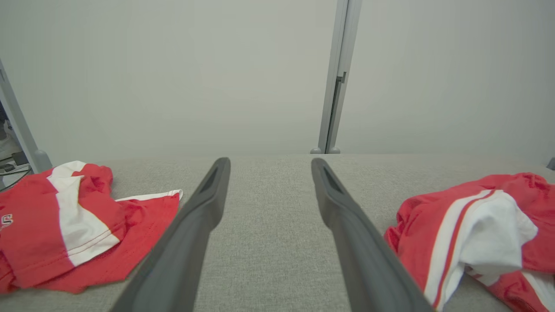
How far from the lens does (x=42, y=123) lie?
0.646 m

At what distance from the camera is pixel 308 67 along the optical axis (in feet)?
2.087

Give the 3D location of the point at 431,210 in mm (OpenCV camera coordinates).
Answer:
(145, 56, 197)

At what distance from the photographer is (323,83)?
0.661 metres

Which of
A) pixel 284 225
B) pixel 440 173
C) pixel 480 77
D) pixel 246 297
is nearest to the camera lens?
pixel 246 297

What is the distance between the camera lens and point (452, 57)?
649 mm

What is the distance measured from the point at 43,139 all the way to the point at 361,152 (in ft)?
3.608

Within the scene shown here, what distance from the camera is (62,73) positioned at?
23.08 inches

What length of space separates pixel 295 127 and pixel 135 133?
1.737 ft

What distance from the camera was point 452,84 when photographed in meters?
0.688

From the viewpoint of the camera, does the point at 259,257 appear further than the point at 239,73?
No

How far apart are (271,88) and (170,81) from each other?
301mm

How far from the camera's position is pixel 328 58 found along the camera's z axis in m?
0.630

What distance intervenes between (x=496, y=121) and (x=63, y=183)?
1214mm

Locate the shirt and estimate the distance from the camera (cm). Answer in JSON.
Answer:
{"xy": [477, 234], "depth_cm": 17.7}

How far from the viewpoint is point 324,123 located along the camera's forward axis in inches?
28.56

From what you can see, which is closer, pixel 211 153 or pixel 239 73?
pixel 239 73

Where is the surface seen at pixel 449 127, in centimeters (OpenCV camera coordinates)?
(62.8, -8.6, 76.0)
